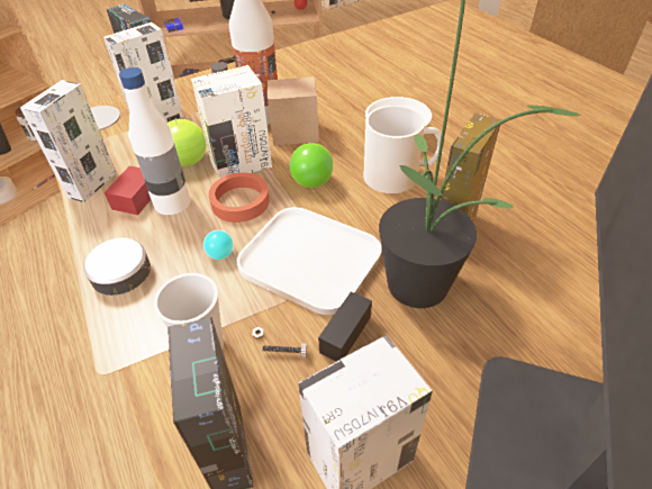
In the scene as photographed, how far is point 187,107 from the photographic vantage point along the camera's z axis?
1.03 meters

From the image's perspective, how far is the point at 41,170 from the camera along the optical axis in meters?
2.02

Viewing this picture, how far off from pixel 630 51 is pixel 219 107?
4.870 feet

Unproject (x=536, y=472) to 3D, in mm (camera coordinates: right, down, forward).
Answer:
(212, 230, 507)

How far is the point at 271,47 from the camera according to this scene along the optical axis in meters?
0.89

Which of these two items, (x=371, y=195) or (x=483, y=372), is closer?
(x=483, y=372)

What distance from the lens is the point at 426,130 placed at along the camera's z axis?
0.79 m

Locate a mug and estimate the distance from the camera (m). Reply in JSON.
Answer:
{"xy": [394, 148], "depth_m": 0.760}

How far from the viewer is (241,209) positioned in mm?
768

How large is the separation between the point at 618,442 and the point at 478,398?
20.5 centimetres

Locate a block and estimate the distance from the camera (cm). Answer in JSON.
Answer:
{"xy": [128, 192], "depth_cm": 78.2}

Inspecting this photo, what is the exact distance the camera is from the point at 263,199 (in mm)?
783

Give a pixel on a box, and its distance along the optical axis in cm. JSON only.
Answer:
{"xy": [153, 64], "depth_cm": 89.9}

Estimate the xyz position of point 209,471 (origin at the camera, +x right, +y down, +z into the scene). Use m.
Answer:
(-0.107, 0.208, 0.454)

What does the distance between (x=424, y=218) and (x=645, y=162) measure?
24.4 cm

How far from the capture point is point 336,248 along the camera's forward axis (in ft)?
2.41

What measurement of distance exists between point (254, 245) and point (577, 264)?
46.4cm

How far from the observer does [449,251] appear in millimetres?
587

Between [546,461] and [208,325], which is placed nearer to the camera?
[208,325]

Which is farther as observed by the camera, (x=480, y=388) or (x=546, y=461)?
(x=480, y=388)
